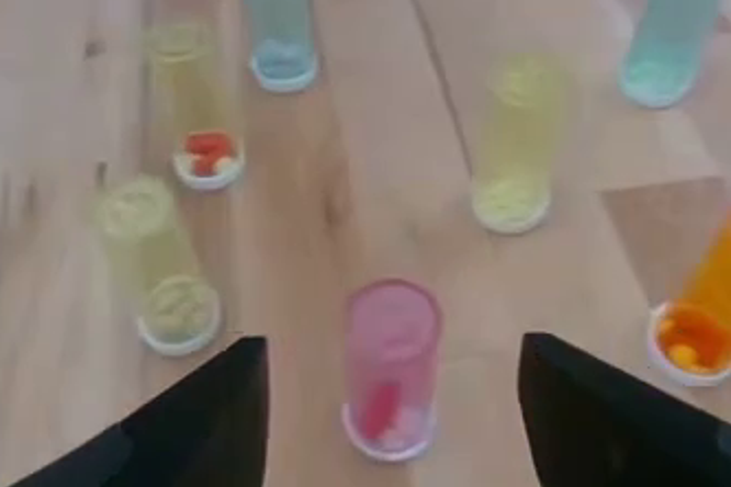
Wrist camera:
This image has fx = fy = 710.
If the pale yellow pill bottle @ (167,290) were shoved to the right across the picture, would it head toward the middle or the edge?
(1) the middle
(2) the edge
1

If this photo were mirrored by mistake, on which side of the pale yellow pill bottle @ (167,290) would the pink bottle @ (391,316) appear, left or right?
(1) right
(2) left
2

